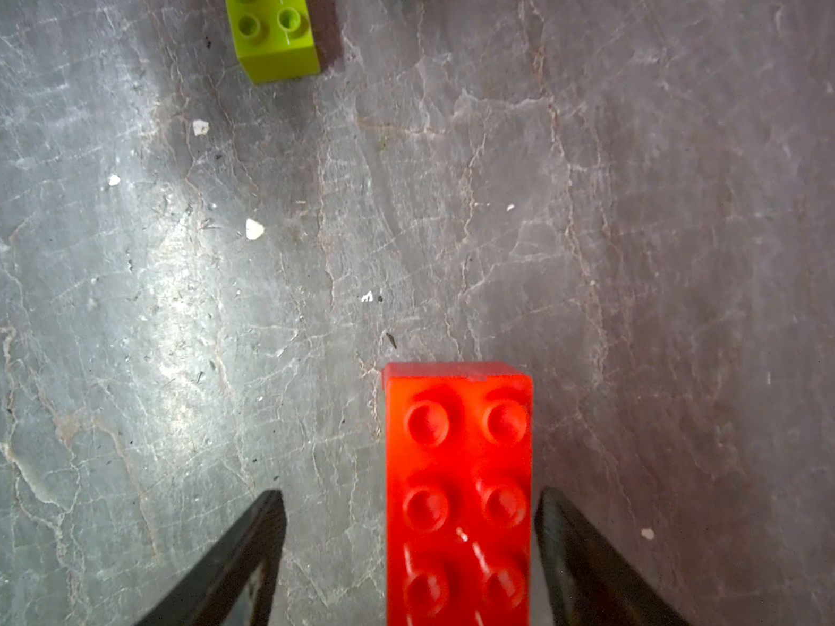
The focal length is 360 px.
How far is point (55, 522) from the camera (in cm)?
16.1
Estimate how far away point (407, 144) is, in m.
0.170
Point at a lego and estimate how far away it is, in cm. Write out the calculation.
Position in the image: (458, 408)
Edges: (386, 500), (529, 498)
Size in pixels = sqrt((529 - 386)^2 + (500 - 498)^2) = 143 px
Physical size: about 3.0 cm
Depth = focal length * physical size / size in pixels = 360 * 3.0 / 143 = 7.6 cm
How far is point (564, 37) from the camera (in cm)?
17.4
